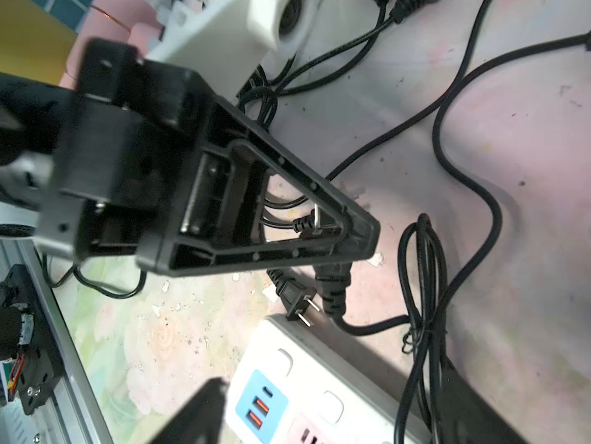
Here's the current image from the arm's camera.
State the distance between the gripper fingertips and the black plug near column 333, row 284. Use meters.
0.052 m
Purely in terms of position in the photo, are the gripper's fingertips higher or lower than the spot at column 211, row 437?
higher
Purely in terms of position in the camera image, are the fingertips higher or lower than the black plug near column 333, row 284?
lower
